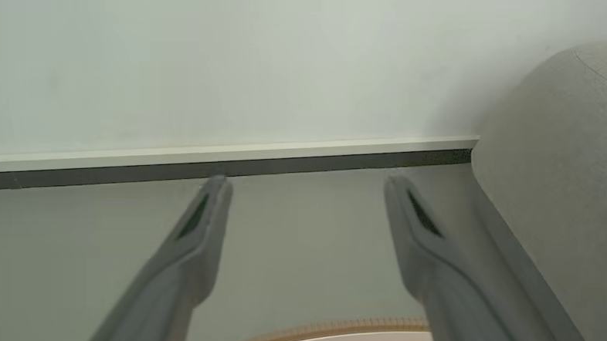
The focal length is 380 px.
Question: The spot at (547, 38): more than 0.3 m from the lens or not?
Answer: Yes

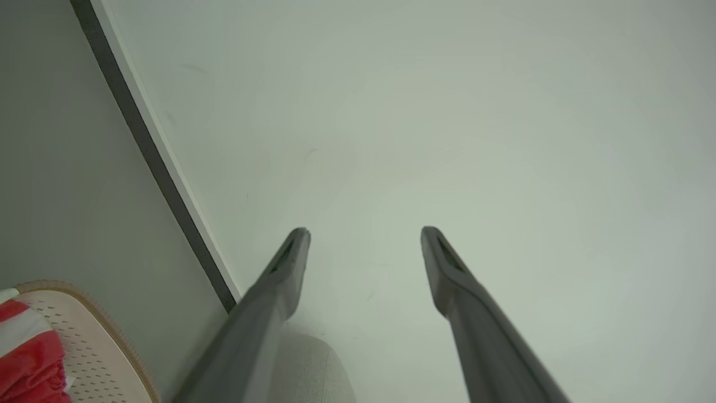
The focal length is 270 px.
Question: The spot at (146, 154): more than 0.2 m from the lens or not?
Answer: Yes

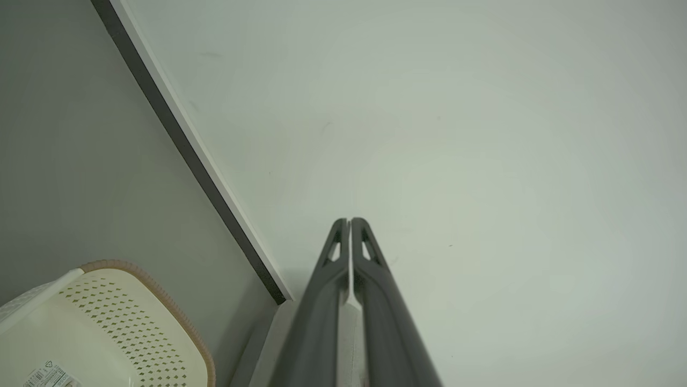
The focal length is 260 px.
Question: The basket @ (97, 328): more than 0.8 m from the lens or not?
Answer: No

